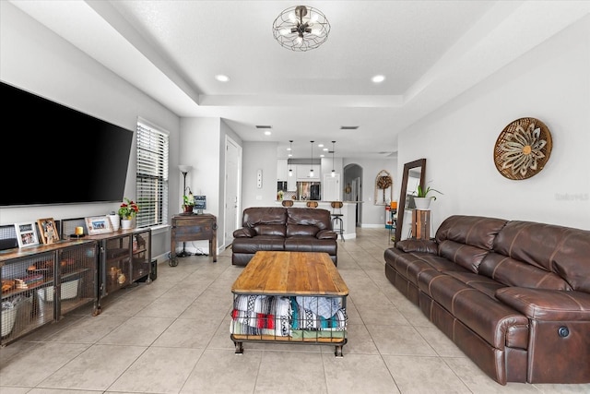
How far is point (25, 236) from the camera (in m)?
2.215
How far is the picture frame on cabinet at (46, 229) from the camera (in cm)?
238.4
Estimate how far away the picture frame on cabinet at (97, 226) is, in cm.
297.7
